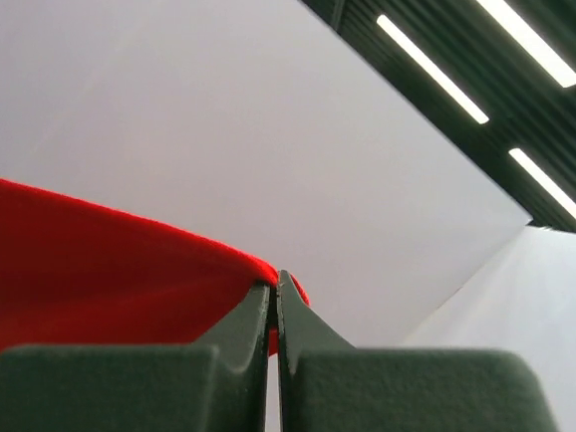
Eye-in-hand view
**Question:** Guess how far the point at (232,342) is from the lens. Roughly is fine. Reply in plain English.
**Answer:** The point at (232,342) lies at roughly 3 inches from the camera.

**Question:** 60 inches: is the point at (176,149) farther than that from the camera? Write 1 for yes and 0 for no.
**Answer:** 0

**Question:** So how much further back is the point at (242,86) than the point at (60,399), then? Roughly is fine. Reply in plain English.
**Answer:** From the viewpoint, the point at (242,86) is farther than the point at (60,399) by approximately 29 inches.

